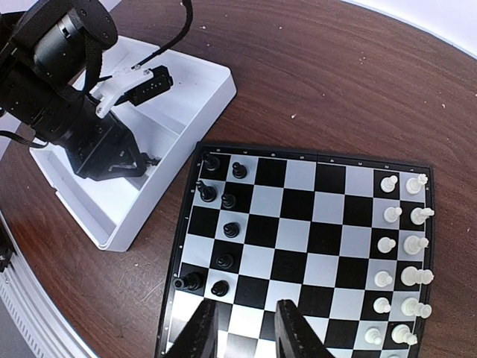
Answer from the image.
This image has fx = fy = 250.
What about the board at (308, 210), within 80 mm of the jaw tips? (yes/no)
No.
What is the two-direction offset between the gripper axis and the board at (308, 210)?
Right: 65 mm, down: 43 mm.
